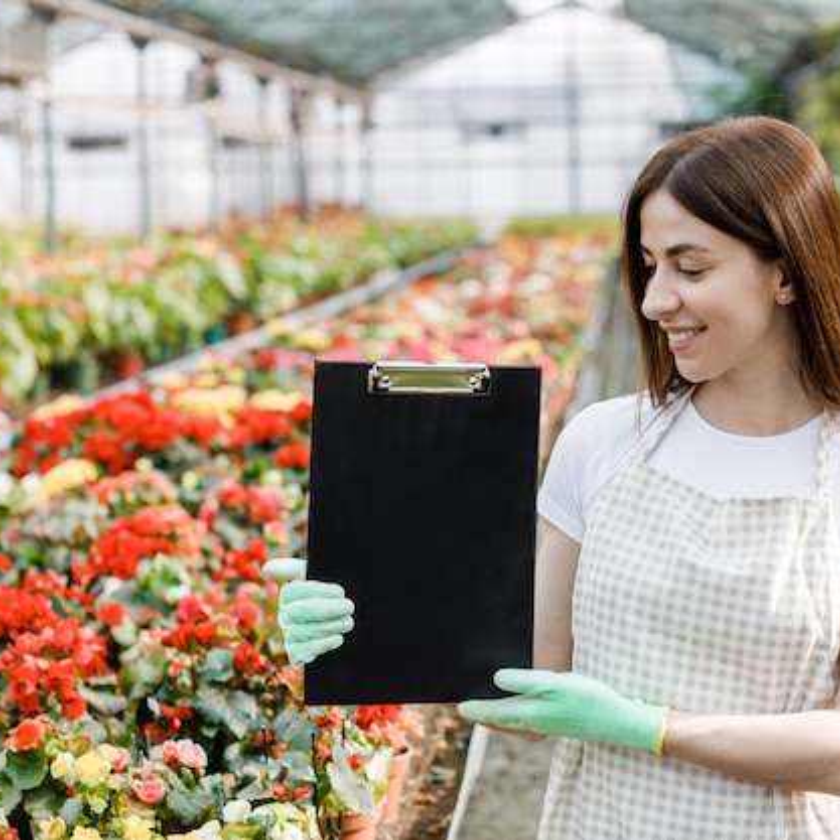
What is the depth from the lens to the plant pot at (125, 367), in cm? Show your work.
Opposite edges: (110, 365), (144, 365)
True size parallel to the image plane ≈ 16.9 cm
Size in the image = 144 - 110 = 34 px
Focal length ≈ 1480 px
Distance = focal length × true size / size in the image = 1480 × 16.9 / 34 = 735.6 cm
